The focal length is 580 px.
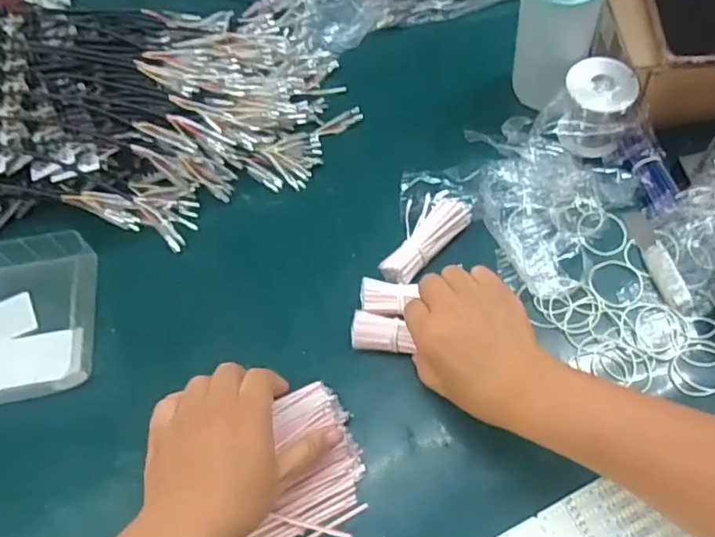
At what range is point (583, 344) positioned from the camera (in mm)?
458

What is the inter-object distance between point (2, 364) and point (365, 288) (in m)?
0.30

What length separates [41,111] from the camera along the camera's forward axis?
567 millimetres

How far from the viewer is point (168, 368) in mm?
514

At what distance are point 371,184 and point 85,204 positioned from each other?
0.25m

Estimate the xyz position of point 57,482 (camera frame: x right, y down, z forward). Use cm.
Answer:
(-22.6, 16.6, 48.2)

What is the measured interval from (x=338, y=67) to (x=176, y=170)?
0.21 m

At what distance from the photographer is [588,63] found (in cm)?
52.5

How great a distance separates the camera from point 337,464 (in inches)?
17.41

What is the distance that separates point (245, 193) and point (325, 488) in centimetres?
29.1

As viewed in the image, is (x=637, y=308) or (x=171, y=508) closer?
(x=171, y=508)

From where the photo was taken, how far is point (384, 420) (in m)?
0.46

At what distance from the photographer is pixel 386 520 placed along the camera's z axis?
1.377 feet

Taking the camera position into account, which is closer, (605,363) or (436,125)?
(605,363)

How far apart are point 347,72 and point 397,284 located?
0.907 ft

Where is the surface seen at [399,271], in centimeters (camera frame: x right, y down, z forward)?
(3.8, 0.3, 49.4)

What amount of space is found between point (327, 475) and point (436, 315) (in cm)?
15.3

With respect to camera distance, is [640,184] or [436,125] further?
[436,125]

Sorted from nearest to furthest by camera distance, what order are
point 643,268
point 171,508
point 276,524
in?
point 171,508
point 276,524
point 643,268

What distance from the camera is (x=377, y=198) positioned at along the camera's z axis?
1.849ft

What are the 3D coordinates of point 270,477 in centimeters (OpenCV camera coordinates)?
(-5.3, 13.4, 37.7)

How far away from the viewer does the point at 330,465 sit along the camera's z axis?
0.44m

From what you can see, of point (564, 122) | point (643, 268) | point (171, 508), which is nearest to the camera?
point (171, 508)
